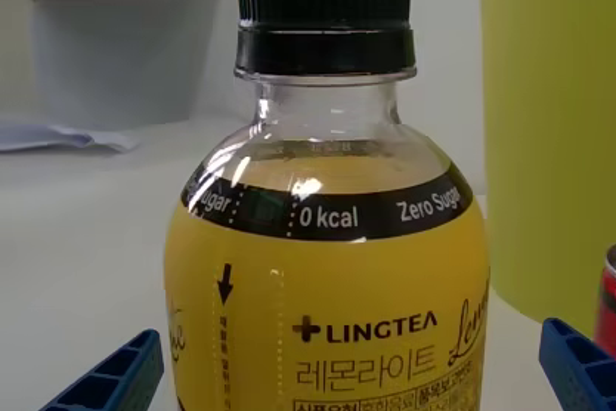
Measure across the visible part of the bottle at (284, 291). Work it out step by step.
True size ≈ 5.5 cm
Edges: (167, 291), (486, 291)
Size in pixels = 486 − 167 = 319 px
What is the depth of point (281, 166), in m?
0.09
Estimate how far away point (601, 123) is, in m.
0.31
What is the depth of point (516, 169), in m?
0.36
